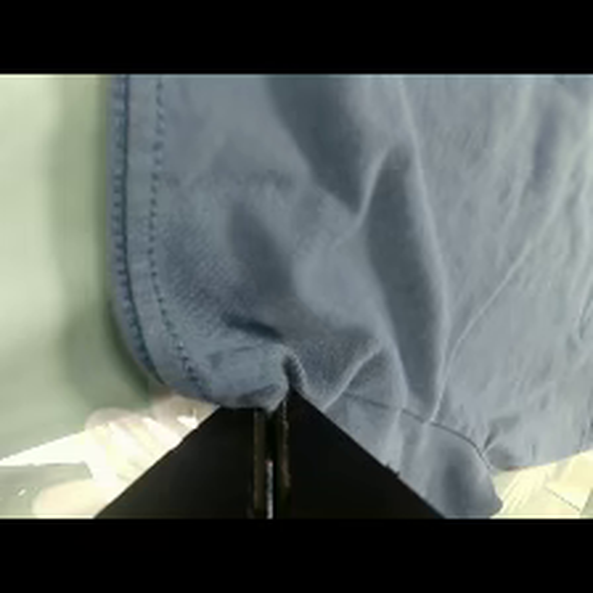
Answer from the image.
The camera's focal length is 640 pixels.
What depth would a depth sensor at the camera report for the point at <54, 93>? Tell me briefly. Somewhere near 100 millimeters.
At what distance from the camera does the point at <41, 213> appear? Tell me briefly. Looks like 106 millimeters.
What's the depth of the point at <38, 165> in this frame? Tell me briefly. 103 millimeters.
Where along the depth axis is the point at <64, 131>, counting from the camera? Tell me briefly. About 103 millimeters from the camera.
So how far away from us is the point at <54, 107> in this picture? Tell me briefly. Depth: 101 millimeters.
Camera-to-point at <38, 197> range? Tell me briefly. It's 105 millimeters away.
